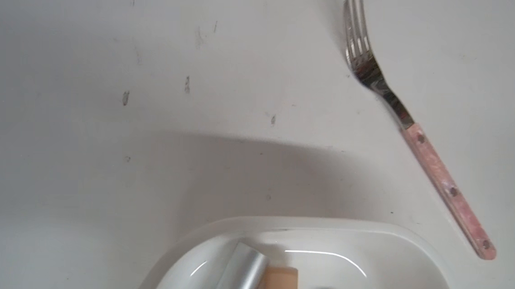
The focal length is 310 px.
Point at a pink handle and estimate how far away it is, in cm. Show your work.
Position in the image: (419, 143)
Edge pixels: (409, 127), (491, 259)
Apparent size = √((491 − 409)² + (259 − 127)²) = 155 px
True size ≈ 11.5 cm
Distance = focal length × true size ÷ apparent size = 310 × 11.5 ÷ 155 = 23.0 cm
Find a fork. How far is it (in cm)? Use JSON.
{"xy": [358, 47], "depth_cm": 23.8}
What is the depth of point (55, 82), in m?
0.191
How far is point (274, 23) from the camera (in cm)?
23.3
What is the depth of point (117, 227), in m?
0.185
